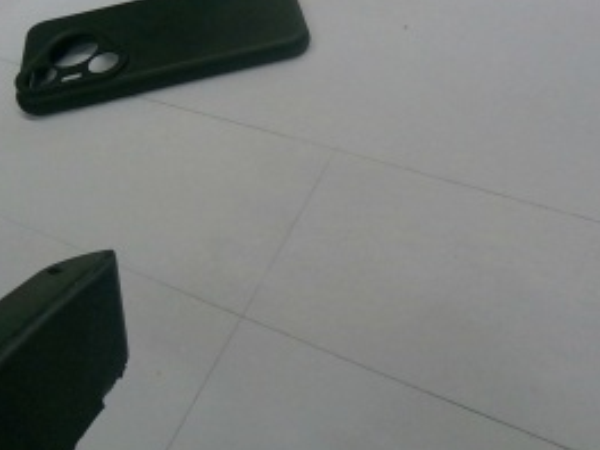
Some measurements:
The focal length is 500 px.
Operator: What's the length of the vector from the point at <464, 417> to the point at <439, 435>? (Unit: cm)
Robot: 1.1cm
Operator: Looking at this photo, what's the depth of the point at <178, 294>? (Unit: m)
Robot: 0.207m
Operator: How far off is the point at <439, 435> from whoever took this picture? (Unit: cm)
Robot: 16.2cm
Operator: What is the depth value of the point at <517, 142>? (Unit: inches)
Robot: 8.9in
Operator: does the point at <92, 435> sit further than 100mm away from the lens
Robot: yes
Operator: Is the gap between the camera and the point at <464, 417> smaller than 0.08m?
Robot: no
